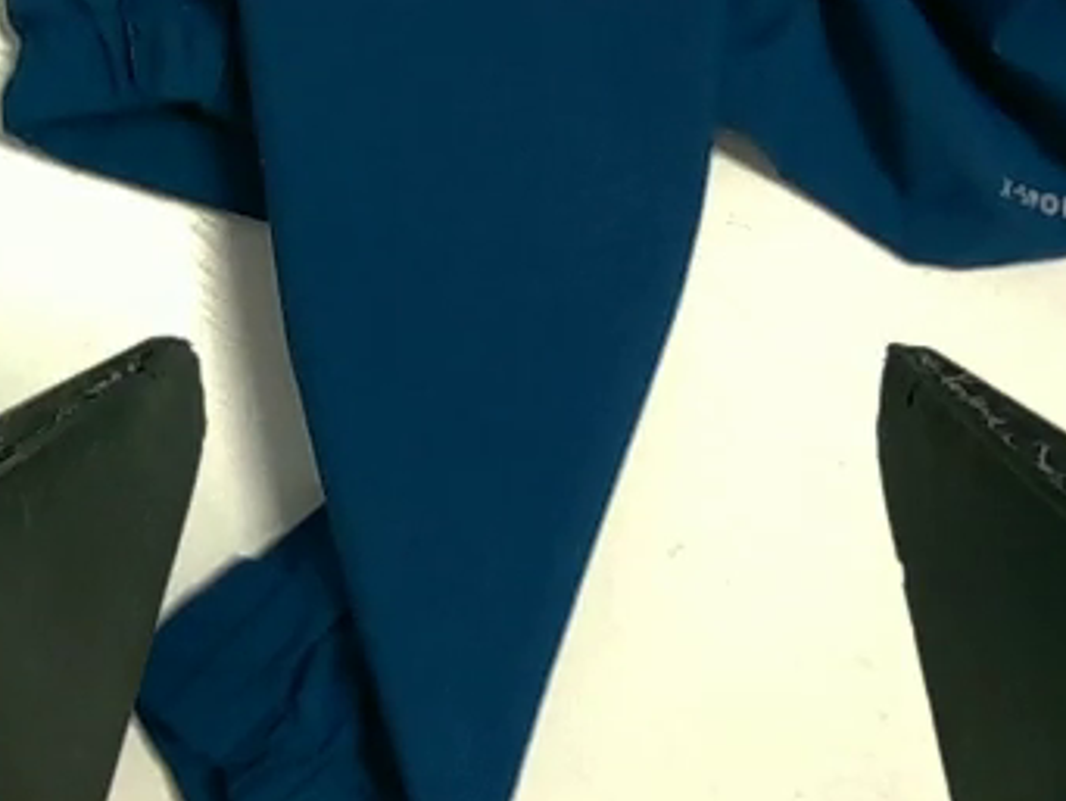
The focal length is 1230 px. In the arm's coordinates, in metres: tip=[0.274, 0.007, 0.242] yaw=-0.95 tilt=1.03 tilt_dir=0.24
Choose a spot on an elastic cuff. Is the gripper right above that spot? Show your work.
Elastic cuff: pixel (120, 67)
Spot straight below the gripper: (150, 316)
Gap right in the image ≈ -0.013 m
Gap up in the image ≈ 0.068 m
Image right, in the arm's axes = (cos(yaw), sin(yaw)) = (cos(-0.95), sin(-0.95)) = (0.582, -0.813)
Image up, in the arm's axes = (-sin(yaw), cos(yaw)) = (0.813, 0.582)
Move = gap right × image right + gap up × image up = -0.013 × (0.582, -0.813) + 0.068 × (0.813, 0.582) = (0.048, 0.050) m
Target = tip + move = (0.274, 0.007) + (0.048, 0.050) = (0.322, 0.057) m
Length of the move = √(0.048² + 0.050²) = 0.069 m
Lined up (within 0.02 m)? 0.069 ≥ 0.02, so no
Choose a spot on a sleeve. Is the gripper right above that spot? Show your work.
Sleeve: pixel (478, 98)
Spot straight below the gripper: (150, 316)
Gap right in the image ≈ 0.088 m
Gap up in the image ≈ 0.065 m
Image right, in the arm's axes = (cos(yaw), sin(yaw)) = (cos(-0.95), sin(-0.95)) = (0.582, -0.813)
Image up, in the arm's axes = (-sin(yaw), cos(yaw)) = (0.813, 0.582)
Move = gap right × image right + gap up × image up = 0.088 × (0.582, -0.813) + 0.065 × (0.813, 0.582) = (0.104, -0.034) m
Target = tip + move = (0.274, 0.007) + (0.104, -0.034) = (0.378, -0.027) m
Length of the move = √(0.104² + (-0.034)²) = 0.109 m
Lined up (within 0.02 m)? 0.109 ≥ 0.02, so no
